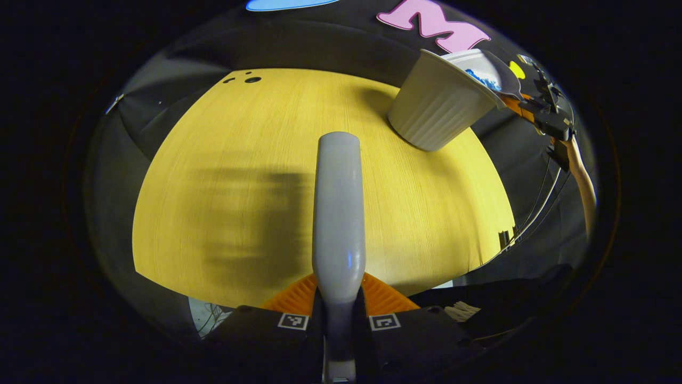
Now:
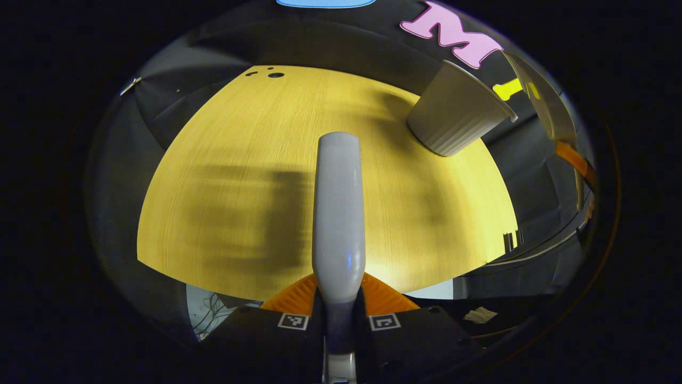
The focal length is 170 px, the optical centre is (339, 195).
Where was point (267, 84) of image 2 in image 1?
[245, 88]
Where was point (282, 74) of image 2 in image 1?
[259, 78]
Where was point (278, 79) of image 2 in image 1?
[255, 84]
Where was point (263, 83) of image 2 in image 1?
[241, 88]
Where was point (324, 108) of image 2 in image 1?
[300, 109]
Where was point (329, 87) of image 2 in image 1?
[307, 87]
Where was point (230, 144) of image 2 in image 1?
[207, 155]
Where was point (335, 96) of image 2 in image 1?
[313, 95]
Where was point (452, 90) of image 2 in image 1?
[434, 80]
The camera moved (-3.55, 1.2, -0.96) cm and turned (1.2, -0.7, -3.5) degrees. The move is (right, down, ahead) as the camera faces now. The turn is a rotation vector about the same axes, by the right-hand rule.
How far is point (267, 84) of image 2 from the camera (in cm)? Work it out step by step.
In image 1: (245, 88)
Lens distortion: too large to triangulate
Depth by eye ≈ 35.2 cm
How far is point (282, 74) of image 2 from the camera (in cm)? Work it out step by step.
In image 1: (259, 78)
Lens distortion: too large to triangulate
Depth by eye ≈ 39.1 cm
